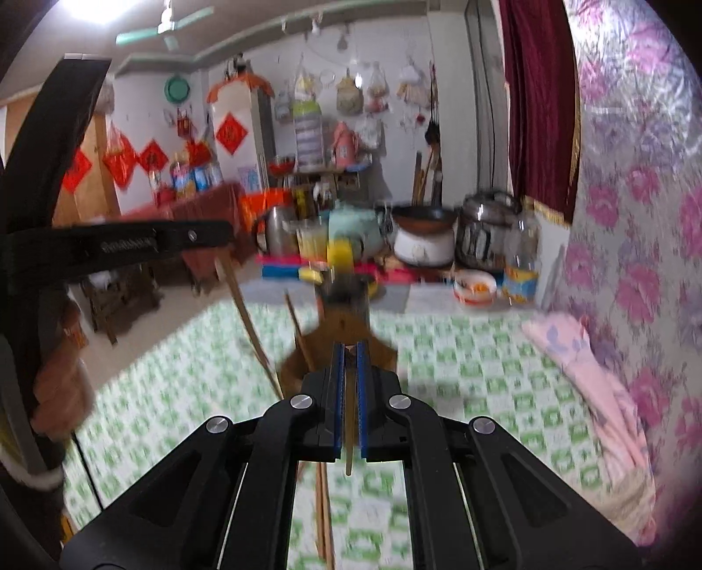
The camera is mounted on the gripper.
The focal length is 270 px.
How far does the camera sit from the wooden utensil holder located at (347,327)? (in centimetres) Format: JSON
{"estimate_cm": 33.4}
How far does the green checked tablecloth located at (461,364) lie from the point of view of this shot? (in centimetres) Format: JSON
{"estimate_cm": 47.9}
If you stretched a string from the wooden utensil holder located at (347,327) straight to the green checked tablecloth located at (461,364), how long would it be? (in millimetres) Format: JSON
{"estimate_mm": 283}
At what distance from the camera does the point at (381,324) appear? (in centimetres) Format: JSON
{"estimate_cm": 63.9}
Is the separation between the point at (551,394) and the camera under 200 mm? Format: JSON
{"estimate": false}
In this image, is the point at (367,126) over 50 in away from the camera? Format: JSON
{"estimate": true}
